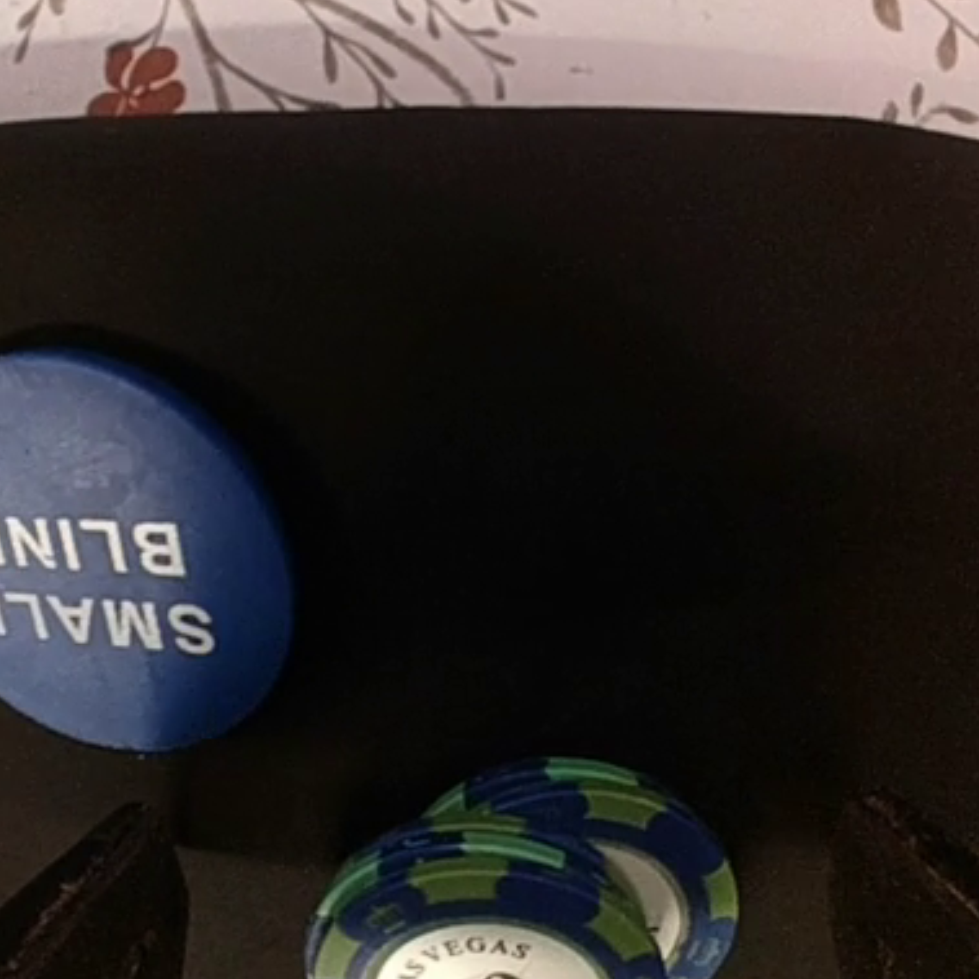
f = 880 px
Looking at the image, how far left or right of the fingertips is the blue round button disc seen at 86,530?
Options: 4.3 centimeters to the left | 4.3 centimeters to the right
4.3 centimeters to the left
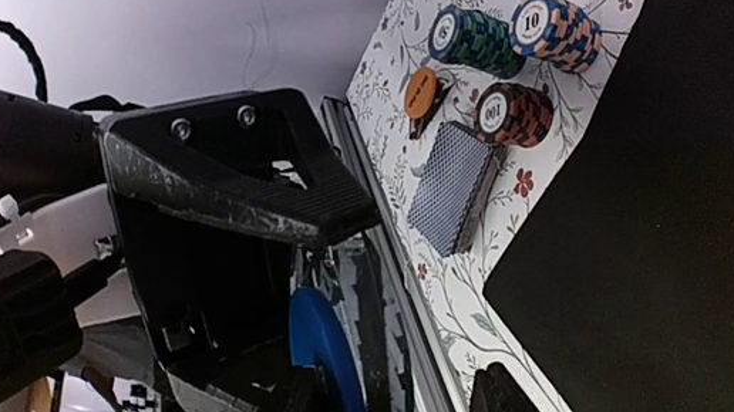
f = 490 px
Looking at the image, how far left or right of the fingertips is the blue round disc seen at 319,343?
1.6 centimeters to the left
